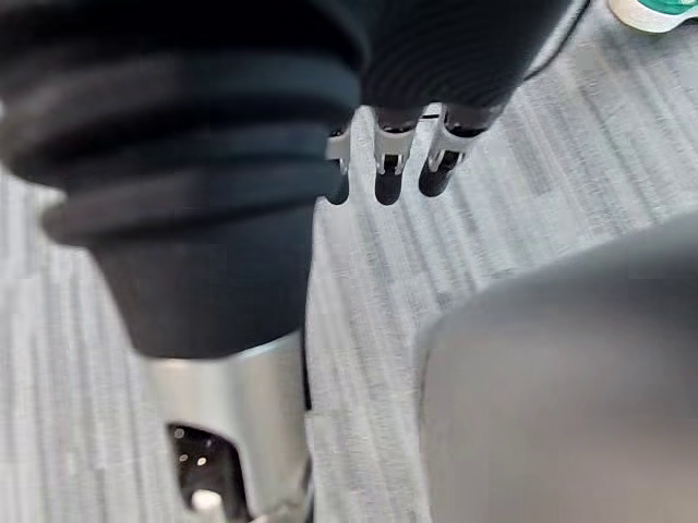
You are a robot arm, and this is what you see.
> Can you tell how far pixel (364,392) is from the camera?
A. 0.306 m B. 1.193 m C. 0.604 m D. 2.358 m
C
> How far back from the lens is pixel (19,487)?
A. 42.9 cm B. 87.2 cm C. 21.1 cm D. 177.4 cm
B
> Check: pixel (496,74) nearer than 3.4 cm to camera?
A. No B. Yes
A
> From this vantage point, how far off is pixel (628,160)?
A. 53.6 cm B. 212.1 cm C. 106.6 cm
A
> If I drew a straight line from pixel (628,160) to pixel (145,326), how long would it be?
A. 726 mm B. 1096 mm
A
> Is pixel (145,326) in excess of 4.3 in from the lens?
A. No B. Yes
A
